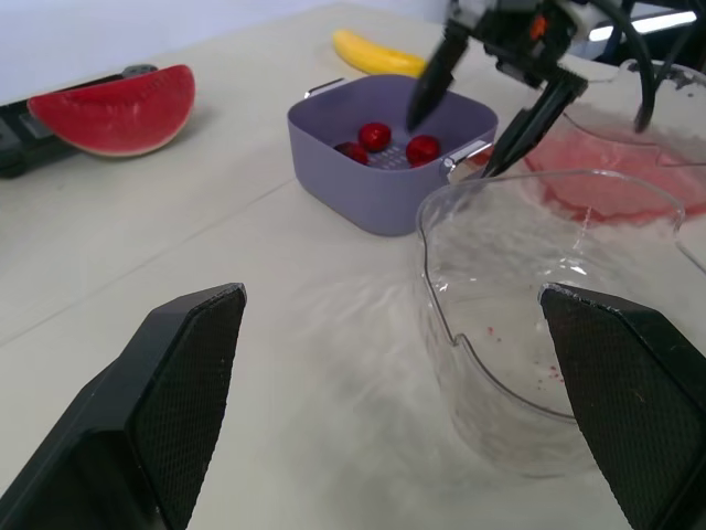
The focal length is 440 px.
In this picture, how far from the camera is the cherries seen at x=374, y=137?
Its depth is about 41.3 cm.
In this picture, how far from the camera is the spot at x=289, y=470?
Its depth is about 21.1 cm.
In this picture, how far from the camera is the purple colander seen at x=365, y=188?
Its depth is about 31.2 cm.
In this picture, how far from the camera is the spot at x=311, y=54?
Its depth is about 63.2 cm.
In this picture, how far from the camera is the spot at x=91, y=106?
Its depth is about 39.5 cm.
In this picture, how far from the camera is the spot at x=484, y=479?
Its depth is about 20.9 cm.
